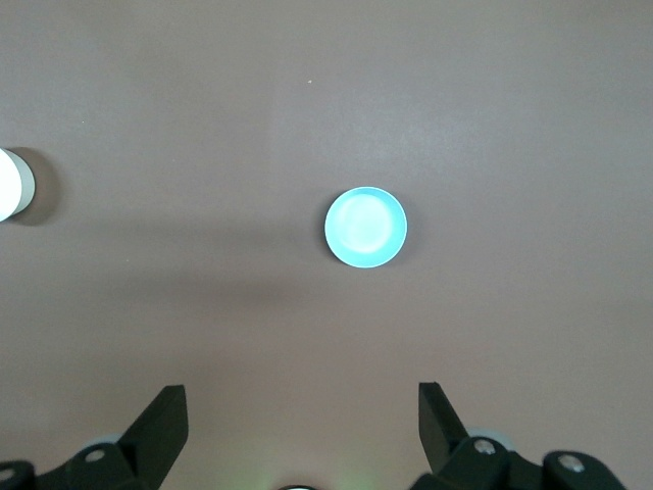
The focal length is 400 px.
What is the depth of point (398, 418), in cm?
68.0
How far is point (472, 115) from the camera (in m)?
0.588
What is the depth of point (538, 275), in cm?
63.4
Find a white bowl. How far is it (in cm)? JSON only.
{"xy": [10, 185], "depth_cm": 55.8}
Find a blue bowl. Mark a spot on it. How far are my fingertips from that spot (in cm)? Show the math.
Where the fingertips would meet: at (303, 390), depth ≈ 16.4 cm
Blue bowl: at (366, 226), depth ≈ 61.0 cm
Forward = object depth - fingertip depth = 61.0 - 16.4 = 44.6 cm
Right of the fingertips ≈ 6.9 cm
Down from the fingertips ≈ -9.1 cm
Straight-line distance = √(forward² + right² + down²) = √(44.6² + 6.9² + (-9.1)²) = 46.0 cm
